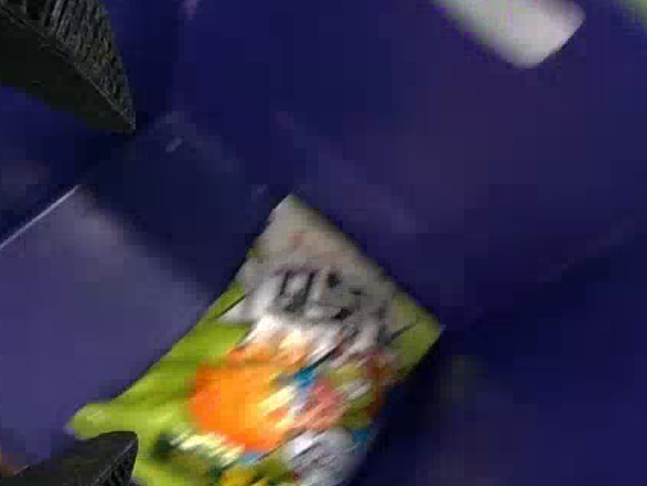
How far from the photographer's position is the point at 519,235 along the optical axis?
362mm

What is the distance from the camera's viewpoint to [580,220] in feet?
1.072

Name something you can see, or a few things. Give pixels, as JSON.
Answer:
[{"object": "green snack bag", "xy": [285, 395]}]

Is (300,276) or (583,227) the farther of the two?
(300,276)

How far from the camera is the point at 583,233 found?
331 millimetres

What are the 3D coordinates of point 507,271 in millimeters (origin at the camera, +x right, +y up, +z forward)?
(123, -19, 393)

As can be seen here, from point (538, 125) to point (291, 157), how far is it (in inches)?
7.82

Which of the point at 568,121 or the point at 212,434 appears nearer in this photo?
the point at 568,121

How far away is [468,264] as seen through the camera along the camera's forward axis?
413 mm

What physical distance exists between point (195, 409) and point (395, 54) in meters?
0.258

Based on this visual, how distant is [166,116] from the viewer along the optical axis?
1.628 feet

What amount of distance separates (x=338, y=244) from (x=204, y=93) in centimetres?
15.1

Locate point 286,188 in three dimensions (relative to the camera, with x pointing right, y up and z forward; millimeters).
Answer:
(-28, 43, 482)

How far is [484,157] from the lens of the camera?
0.339m

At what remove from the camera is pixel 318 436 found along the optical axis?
0.417 metres

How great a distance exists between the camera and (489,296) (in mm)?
422

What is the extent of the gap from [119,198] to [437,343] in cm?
27.3
